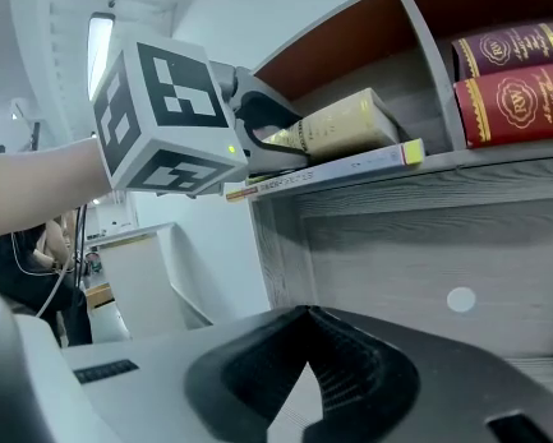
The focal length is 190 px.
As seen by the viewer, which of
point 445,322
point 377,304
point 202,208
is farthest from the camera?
point 202,208

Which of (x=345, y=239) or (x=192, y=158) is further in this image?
(x=345, y=239)

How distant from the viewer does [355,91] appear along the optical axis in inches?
10.98

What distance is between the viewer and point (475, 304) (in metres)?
0.199

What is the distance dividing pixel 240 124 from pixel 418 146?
146mm

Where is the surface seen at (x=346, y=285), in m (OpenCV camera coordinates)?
(0.145, 0.138, 0.382)

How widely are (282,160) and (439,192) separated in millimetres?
221

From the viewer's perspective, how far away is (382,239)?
302mm

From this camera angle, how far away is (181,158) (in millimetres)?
97

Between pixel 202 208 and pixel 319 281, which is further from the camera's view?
pixel 202 208

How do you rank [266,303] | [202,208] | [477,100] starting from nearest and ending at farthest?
[477,100] < [266,303] < [202,208]

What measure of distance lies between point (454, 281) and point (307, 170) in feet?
0.968

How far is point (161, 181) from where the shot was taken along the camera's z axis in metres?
0.116

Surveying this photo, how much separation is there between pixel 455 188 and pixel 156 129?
1.029 ft

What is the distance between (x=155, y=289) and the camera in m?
0.871

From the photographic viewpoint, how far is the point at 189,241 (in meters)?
1.109

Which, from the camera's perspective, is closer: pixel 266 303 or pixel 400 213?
pixel 400 213

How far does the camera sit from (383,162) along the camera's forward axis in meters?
0.124

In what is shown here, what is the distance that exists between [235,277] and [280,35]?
2.701ft

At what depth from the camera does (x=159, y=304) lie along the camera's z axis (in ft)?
2.878

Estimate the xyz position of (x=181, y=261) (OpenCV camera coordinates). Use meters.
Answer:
(-0.663, 0.276, 1.321)

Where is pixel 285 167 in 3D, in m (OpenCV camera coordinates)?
(0.008, -0.055, 0.195)

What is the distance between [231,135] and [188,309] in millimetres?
1792
